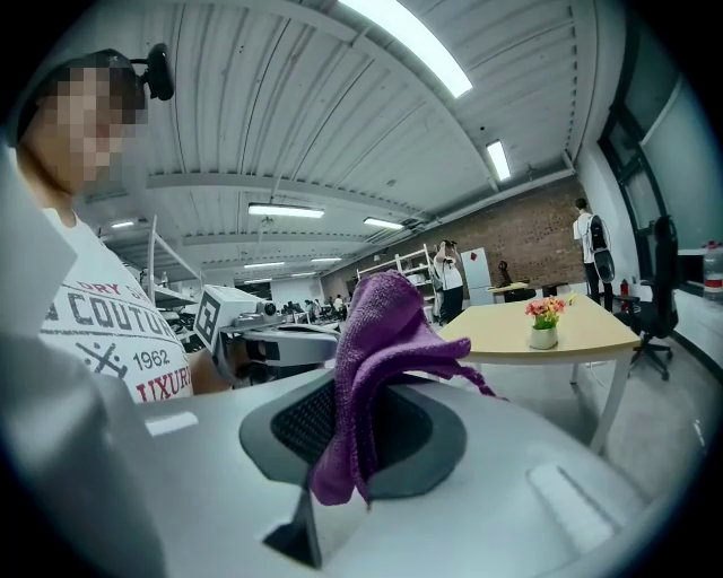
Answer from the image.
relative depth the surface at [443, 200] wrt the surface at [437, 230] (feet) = -2.7
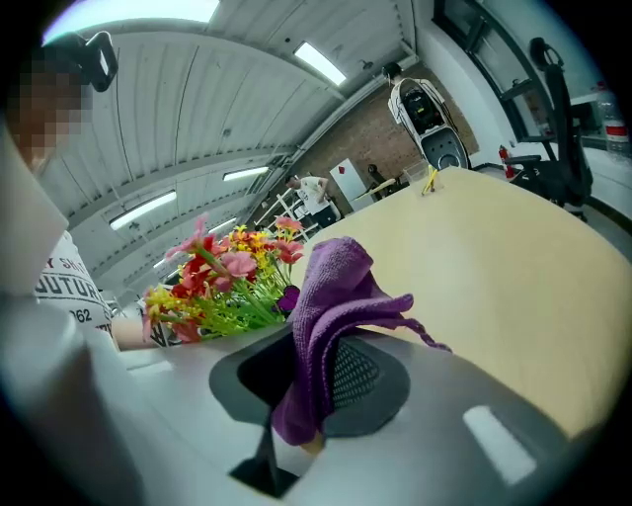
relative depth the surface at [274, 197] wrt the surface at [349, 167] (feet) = 6.5
